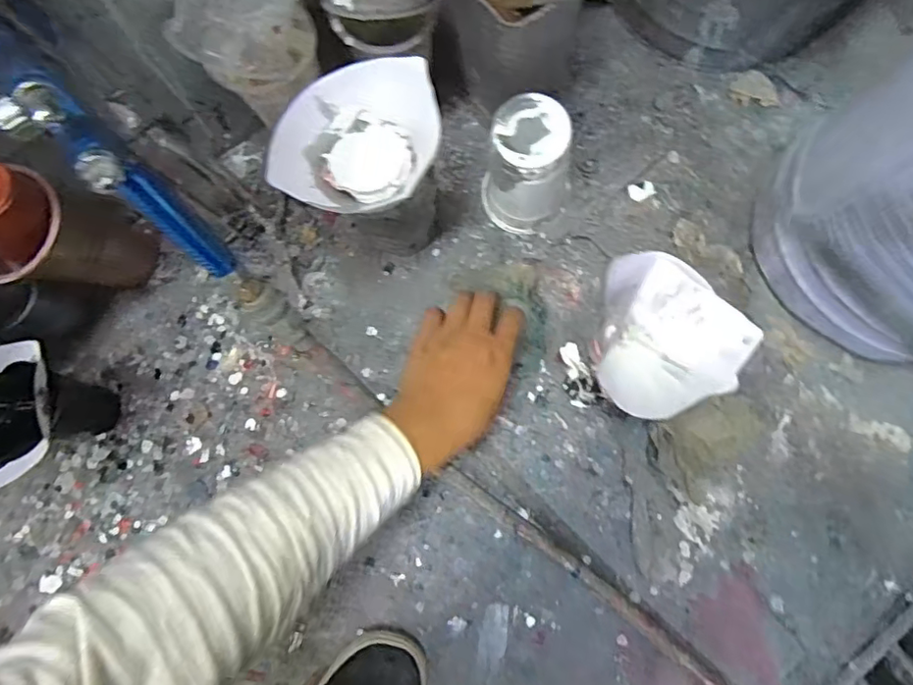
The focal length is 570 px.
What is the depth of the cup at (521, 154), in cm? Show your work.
Endpoints: (540, 93), (520, 235)
Real size ≈ 13.4 cm
Size in pixels = √((540 − 520)² + (235 − 93)²) = 143 px
Distance from the camera = focal length × real size / size in pixels = 570 × 13.4 / 143 = 53.4 cm
